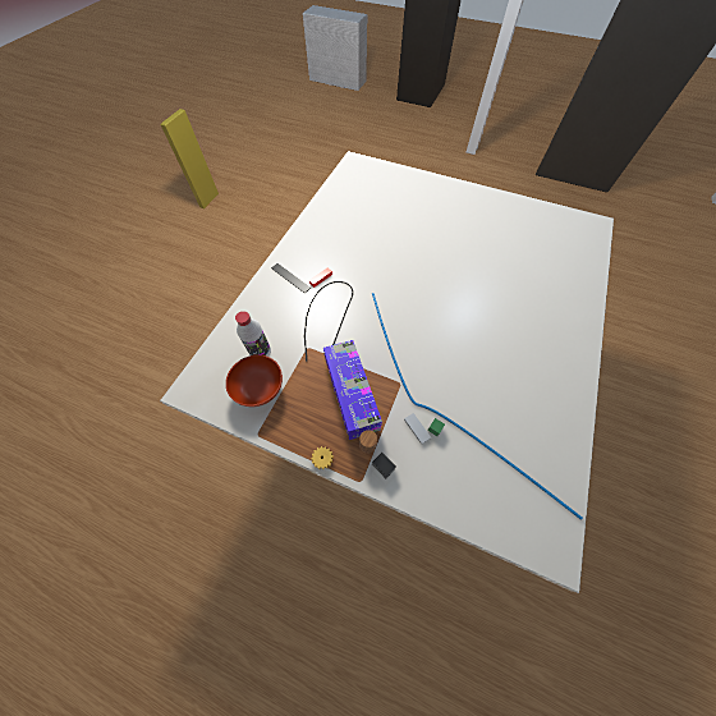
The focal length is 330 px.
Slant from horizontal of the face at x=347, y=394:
0°
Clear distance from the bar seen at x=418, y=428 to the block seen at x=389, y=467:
3 inches
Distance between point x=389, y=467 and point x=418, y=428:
4 inches
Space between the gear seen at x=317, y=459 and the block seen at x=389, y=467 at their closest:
3 inches
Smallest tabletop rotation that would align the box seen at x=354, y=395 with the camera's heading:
17°
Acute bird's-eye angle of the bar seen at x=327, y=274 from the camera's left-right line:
44°
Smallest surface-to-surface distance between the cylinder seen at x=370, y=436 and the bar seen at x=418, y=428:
3 inches
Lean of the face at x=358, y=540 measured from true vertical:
90°
